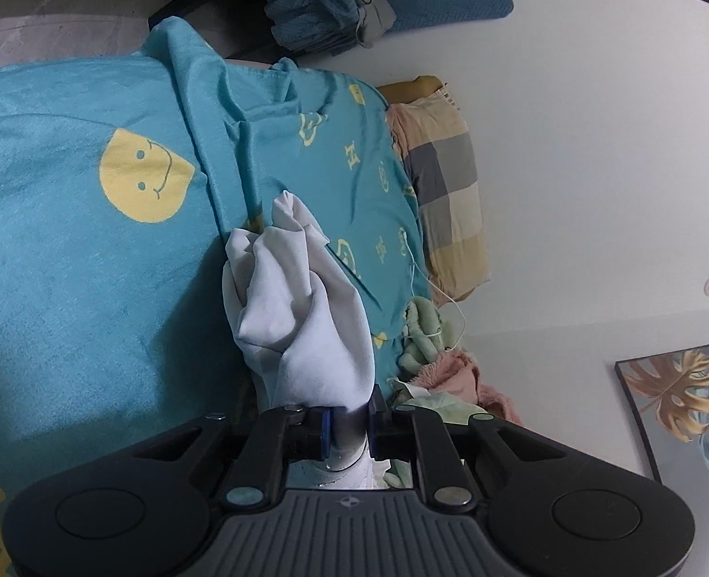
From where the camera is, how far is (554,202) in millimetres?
1195

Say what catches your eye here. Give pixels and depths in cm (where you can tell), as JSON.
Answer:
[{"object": "crumpled white cotton garment", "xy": [299, 319]}, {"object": "checked beige-and-grey pillow", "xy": [447, 190], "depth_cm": 103.0}, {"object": "pale green fleece blanket", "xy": [423, 328], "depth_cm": 88.4}]

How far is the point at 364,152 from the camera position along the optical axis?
24.35 inches

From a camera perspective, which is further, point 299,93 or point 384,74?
point 384,74

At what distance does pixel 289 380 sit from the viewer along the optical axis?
4.84 inches

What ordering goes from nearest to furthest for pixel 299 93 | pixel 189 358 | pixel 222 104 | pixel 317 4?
pixel 189 358 → pixel 222 104 → pixel 299 93 → pixel 317 4

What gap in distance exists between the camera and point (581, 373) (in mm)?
1170

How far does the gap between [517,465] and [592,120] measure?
1.441 meters

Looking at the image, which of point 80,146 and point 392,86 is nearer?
point 80,146

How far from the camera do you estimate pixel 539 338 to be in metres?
1.425

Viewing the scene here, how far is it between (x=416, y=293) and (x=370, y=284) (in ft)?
1.508

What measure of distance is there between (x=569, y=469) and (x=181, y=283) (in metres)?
0.208

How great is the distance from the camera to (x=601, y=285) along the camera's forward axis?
1.289 m

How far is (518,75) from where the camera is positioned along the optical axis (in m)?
1.007

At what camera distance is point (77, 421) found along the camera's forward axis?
0.113 m

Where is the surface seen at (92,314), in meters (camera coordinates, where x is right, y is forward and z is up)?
(-0.123, 0.134, -0.011)

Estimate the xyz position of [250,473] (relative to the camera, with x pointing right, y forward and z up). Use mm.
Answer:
(-22, 65, -38)

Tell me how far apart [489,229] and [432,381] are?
0.811 metres
